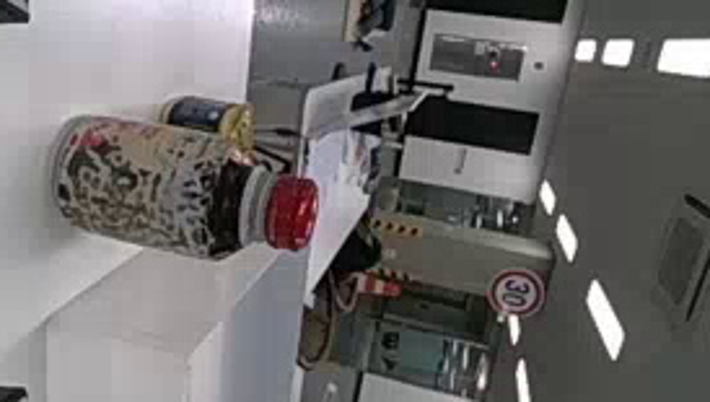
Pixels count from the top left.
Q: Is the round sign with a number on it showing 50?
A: No, it shows 30.
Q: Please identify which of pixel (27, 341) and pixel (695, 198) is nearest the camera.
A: Pixel (27, 341).
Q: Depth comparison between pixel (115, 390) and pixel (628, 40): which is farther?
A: Pixel (628, 40).
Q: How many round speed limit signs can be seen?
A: There is one round speed limit sign.
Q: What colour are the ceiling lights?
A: The ceiling lights are white.
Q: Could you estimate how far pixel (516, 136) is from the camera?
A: About 9414 millimetres.
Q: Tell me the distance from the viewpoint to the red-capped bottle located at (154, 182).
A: About 258 millimetres.
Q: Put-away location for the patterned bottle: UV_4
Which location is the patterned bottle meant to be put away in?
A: It should be put away in UV_4.
